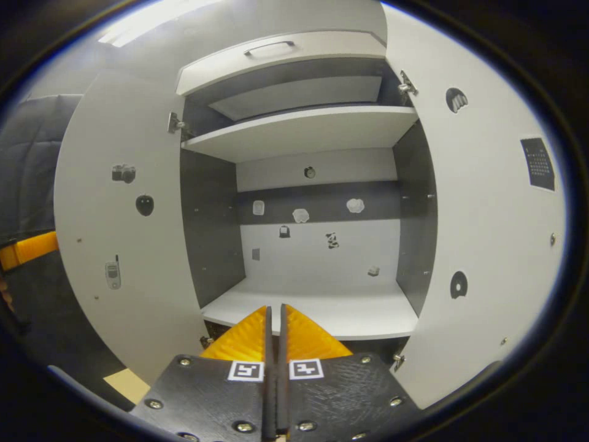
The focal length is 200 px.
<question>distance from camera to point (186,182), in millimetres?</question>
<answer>408 mm.</answer>
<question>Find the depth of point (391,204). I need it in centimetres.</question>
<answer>53.1 cm.</answer>
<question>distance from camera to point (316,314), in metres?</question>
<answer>0.396 m.</answer>
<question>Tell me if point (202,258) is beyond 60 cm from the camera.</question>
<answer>No.</answer>
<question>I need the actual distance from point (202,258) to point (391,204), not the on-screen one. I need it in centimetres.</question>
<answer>55.4 cm.</answer>
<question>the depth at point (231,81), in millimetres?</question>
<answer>344 mm.</answer>
